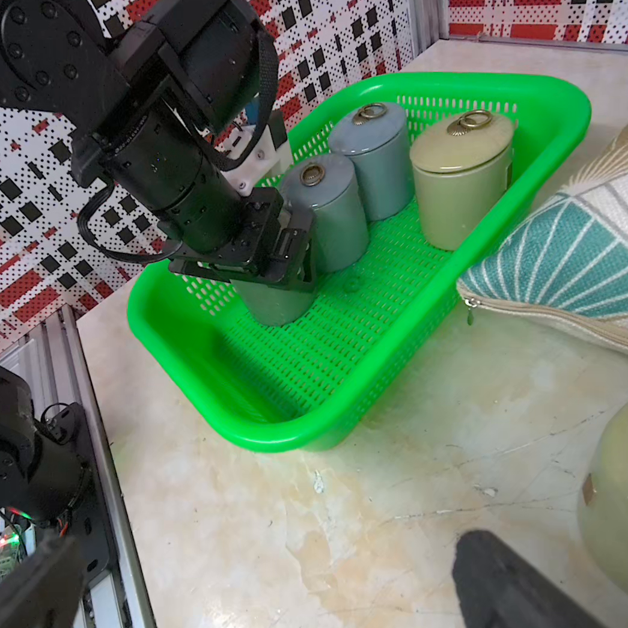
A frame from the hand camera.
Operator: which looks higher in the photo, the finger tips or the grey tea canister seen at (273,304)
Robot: In the photo, the grey tea canister seen at (273,304) appears higher than the finger tips.
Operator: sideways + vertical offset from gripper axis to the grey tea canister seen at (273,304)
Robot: It's 1.0 cm to the right and 6.3 cm down.
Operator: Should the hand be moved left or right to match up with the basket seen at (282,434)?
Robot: Easy: right.
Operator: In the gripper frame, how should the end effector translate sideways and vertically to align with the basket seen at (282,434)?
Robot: In the gripper frame, pointing the fingers straight at the basket seen at (282,434) calls for a shift of 1.2 cm to the right and 6.9 cm down.
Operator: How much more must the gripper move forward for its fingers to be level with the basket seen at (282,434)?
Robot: The basket seen at (282,434) is 12.9 cm ahead.
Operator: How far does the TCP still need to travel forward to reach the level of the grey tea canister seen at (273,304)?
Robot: Approx. 30.6 cm.
